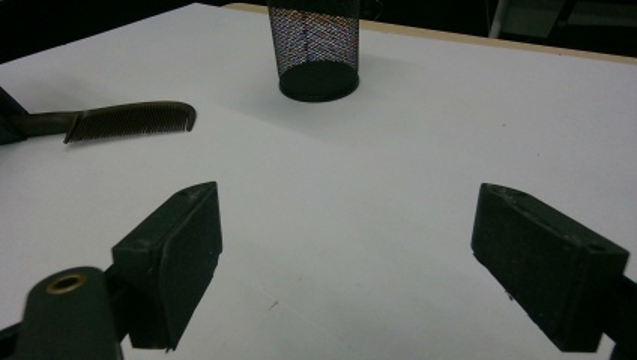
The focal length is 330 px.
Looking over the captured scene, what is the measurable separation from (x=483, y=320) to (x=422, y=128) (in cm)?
16.0

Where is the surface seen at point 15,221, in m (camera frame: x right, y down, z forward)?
(-0.202, 0.028, 0.217)

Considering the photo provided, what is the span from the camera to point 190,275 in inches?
2.94

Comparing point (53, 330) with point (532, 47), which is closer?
point (53, 330)

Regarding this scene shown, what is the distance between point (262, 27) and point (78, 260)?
0.408 meters

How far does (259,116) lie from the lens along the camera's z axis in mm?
299

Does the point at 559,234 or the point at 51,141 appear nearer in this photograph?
the point at 559,234

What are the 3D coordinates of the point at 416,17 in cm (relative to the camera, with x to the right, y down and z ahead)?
(54.4, -88.9, 178.1)

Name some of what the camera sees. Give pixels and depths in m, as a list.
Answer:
- white table (419, 150): 0.246 m

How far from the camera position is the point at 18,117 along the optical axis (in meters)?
0.290

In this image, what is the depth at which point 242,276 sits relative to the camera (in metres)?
0.176

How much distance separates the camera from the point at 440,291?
6.40 inches

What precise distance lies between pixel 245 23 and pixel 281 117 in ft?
0.971

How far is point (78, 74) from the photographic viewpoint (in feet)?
1.296

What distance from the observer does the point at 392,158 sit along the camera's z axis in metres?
0.242

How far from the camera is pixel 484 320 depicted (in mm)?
151

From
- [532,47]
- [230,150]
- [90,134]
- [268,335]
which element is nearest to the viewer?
[268,335]

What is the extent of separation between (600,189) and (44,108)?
486mm
